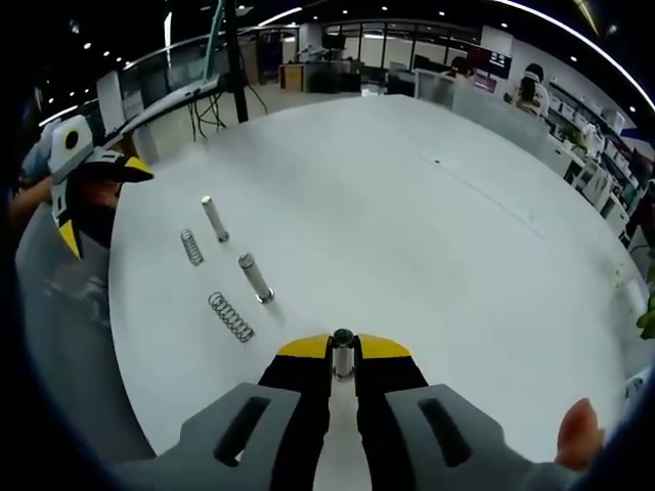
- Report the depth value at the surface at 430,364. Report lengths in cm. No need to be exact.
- 15 cm
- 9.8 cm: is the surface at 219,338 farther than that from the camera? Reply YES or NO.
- YES
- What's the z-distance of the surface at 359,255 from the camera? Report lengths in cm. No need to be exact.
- 22 cm
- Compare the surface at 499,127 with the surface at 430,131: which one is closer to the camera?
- the surface at 430,131
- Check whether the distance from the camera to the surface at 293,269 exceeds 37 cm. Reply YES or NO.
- NO
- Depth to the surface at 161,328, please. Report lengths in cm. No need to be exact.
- 15 cm
